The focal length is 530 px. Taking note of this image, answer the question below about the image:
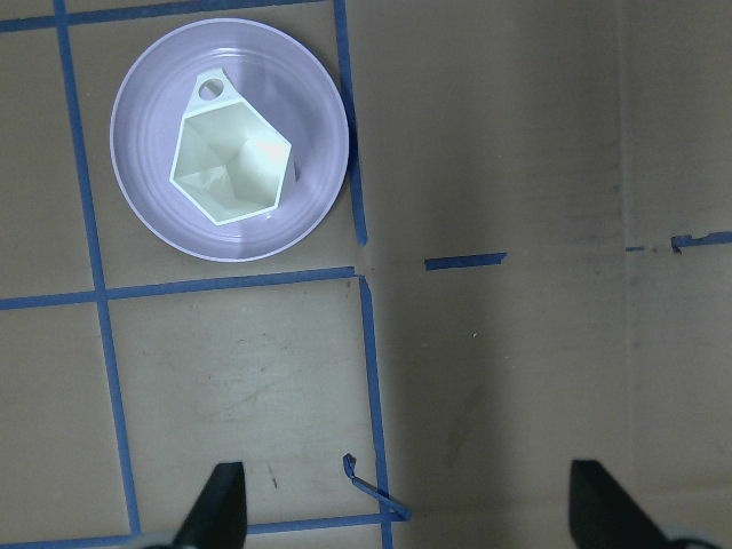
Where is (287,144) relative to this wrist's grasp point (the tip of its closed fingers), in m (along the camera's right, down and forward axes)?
(-0.069, -0.148, 0.206)

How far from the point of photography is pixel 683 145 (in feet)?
1.535

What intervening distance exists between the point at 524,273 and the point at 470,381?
4.38 inches

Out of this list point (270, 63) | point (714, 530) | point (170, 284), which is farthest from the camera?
point (714, 530)

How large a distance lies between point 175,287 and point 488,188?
0.297 m

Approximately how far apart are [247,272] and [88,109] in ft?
0.649

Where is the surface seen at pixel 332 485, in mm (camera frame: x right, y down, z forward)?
(-37, 202, 505)

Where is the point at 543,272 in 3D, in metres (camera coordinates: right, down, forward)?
(0.157, -0.001, 0.481)

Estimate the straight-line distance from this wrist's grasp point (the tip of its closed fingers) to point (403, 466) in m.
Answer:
0.365

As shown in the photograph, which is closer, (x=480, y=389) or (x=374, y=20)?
(x=374, y=20)

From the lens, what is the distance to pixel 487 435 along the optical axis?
50.0 cm

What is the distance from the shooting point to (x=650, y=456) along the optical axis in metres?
0.503

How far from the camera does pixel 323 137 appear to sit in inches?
17.98

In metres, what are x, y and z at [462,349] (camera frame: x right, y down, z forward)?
(0.085, 0.070, 0.490)

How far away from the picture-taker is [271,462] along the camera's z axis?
0.502 m

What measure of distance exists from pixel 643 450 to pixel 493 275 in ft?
0.733

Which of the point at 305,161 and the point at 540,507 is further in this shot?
the point at 540,507

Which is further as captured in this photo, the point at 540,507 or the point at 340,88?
the point at 540,507

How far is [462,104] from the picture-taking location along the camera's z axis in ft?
1.517

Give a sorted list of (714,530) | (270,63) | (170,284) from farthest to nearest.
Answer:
(714,530) > (170,284) > (270,63)

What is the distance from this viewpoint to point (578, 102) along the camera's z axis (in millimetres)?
463

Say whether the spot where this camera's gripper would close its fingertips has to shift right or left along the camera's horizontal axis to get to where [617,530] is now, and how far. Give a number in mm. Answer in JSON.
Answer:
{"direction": "right", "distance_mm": 43}

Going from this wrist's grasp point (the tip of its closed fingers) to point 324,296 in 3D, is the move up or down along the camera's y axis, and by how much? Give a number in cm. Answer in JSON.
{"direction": "up", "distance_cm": 3.7}

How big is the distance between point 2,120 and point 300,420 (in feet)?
1.235

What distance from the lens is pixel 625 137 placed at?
18.37 inches

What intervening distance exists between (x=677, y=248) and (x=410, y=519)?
355mm

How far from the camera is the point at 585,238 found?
1.566ft
